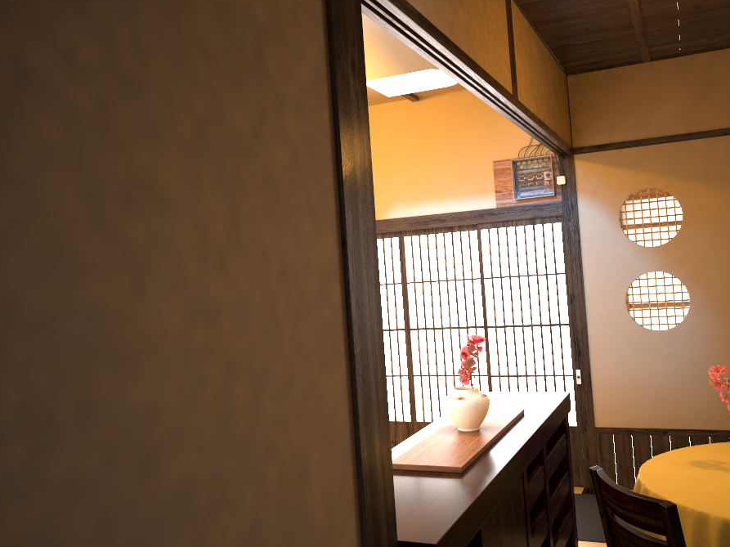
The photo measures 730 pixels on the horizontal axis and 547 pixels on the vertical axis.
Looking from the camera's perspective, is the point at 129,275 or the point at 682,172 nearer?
the point at 129,275

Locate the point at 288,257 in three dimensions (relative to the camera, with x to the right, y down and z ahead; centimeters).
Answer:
(-16, -3, 149)

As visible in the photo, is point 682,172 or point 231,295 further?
point 682,172

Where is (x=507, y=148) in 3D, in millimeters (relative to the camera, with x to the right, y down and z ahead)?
(1092, -961, 5531)

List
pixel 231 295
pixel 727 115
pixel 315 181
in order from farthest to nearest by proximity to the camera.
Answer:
pixel 727 115 → pixel 315 181 → pixel 231 295

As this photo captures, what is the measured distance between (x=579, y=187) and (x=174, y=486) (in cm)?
469

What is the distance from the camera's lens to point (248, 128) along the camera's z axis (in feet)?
4.53

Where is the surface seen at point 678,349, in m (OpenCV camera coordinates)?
(2.19, 0.53, 5.08)

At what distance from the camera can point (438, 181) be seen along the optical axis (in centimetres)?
576

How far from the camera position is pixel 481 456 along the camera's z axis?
2.65 metres

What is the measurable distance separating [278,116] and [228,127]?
19 centimetres

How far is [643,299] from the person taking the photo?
602 inches

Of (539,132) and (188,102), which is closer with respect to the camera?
(188,102)

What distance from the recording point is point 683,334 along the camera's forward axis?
5.06 m

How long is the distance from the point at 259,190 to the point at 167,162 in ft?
0.88

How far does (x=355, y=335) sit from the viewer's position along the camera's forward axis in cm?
172

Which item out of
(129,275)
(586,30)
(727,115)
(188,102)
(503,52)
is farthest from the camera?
(727,115)

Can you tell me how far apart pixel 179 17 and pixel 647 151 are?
457 cm

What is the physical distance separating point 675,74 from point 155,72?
4749 mm

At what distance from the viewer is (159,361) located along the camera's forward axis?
1.12m

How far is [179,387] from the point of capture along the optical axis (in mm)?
1156

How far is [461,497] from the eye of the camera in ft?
7.20

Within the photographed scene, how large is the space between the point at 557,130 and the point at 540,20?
2.82 feet
